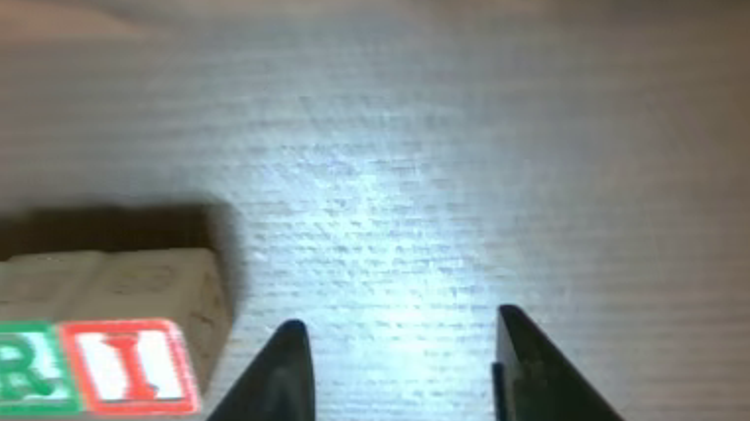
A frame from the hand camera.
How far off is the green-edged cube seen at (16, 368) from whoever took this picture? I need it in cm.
15.8 centimeters.
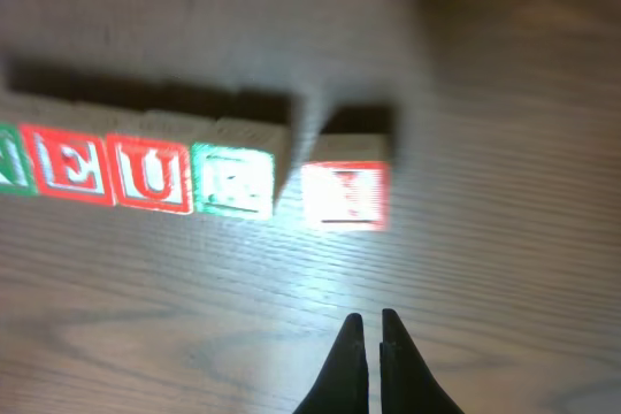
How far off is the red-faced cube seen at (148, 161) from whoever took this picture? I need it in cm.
13.7 centimeters.
